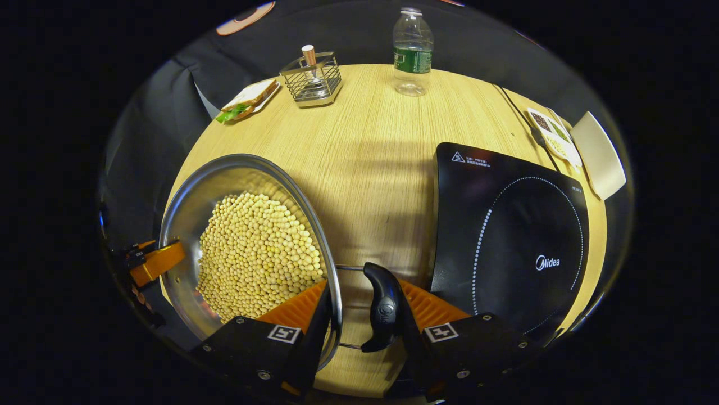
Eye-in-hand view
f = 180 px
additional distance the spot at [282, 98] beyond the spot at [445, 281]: 7 in
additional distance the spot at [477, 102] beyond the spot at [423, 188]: 2 in
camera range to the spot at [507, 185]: 5 in
